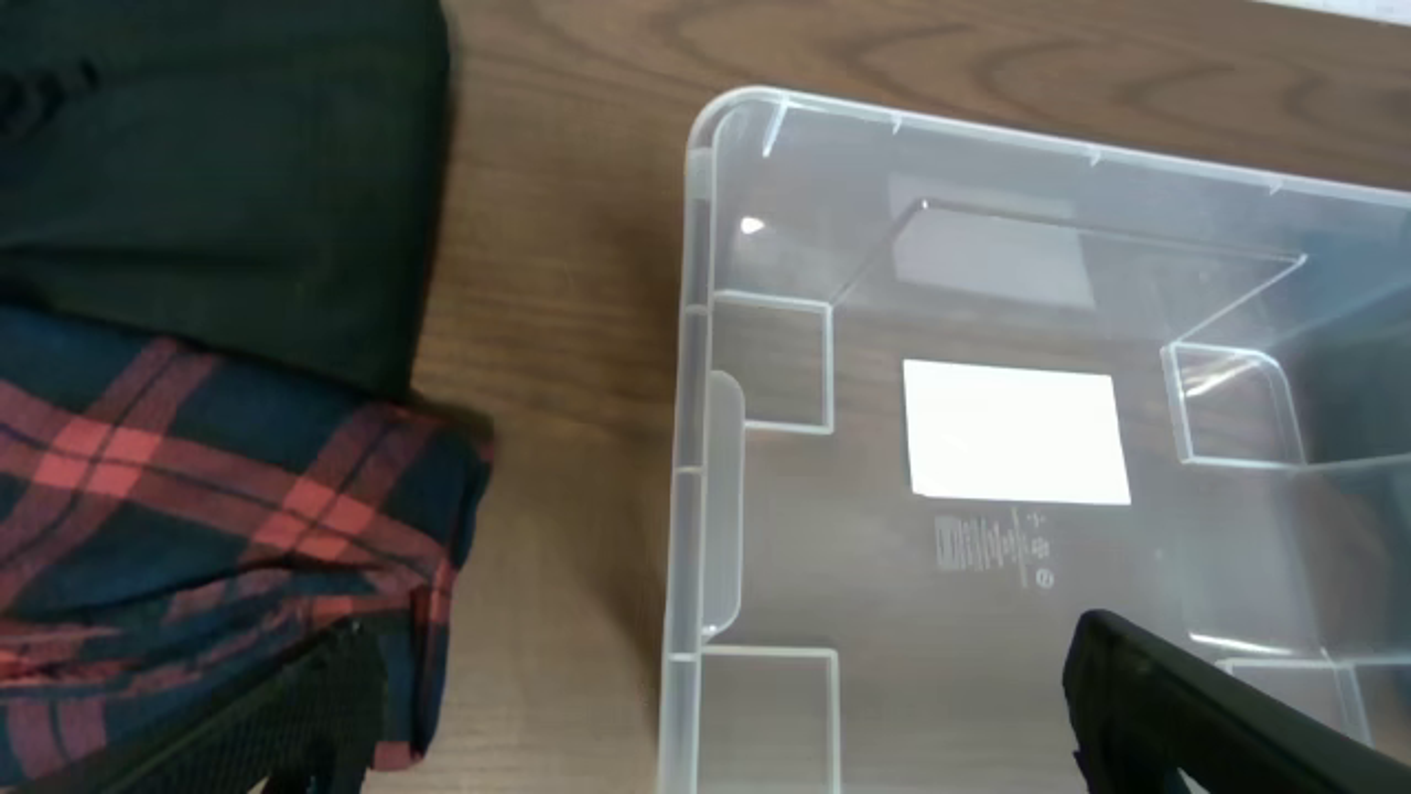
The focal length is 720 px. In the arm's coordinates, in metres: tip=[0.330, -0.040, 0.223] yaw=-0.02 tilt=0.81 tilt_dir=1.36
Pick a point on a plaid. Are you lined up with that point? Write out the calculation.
Plaid: at (237, 506)
Where the gripper would land, going straight down: (601, 645)
Error right in the picture ≈ -0.136 m
Error up in the picture ≈ 0.046 m
Picture right, in the arm's axes = (cos(yaw), sin(yaw)) = (cos(-0.02), sin(-0.02)) = (1.000, -0.020)
Picture up, in the arm's axes = (-sin(yaw), cos(yaw)) = (0.020, 1.000)
Move = error right × picture right + error up × picture up = -0.136 × (1.000, -0.020) + 0.046 × (0.020, 1.000) = (-0.135, 0.049) m
New position = tip + move = (0.330, -0.040) + (-0.135, 0.049) = (0.195, 0.009) m
Length of the move = √((-0.135)² + 0.049²) = 0.144 m
Lined up (within 0.02 m)? 0.144 ≥ 0.02, so no
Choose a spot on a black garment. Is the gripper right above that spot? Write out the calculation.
Black garment: at (223, 124)
Where the gripper would land, going straight down: (601, 645)
Error right in the picture ≈ -0.173 m
Error up in the picture ≈ 0.206 m
Picture right, in the arm's axes = (cos(yaw), sin(yaw)) = (cos(-0.02), sin(-0.02)) = (1.000, -0.020)
Picture up, in the arm's axes = (-sin(yaw), cos(yaw)) = (0.020, 1.000)
Move = error right × picture right + error up × picture up = -0.173 × (1.000, -0.020) + 0.206 × (0.020, 1.000) = (-0.169, 0.209) m
New position = tip + move = (0.330, -0.040) + (-0.169, 0.209) = (0.161, 0.169) m
Length of the move = √((-0.169)² + 0.209²) = 0.269 m
Lined up (within 0.02 m)? 0.269 ≥ 0.02, so no
